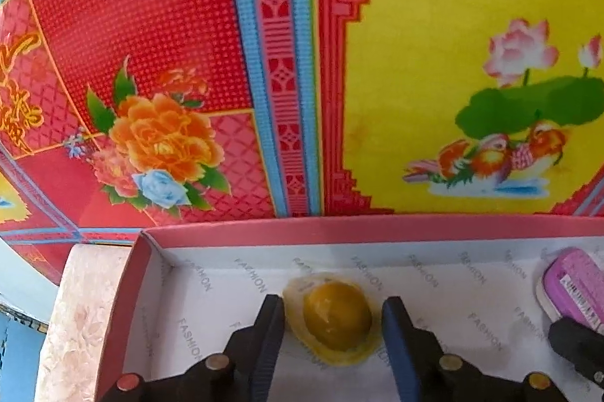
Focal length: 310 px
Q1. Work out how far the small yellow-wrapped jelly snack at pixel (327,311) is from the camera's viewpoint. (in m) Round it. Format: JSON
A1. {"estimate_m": 0.11}

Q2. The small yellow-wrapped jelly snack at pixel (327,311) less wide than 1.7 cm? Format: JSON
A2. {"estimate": false}

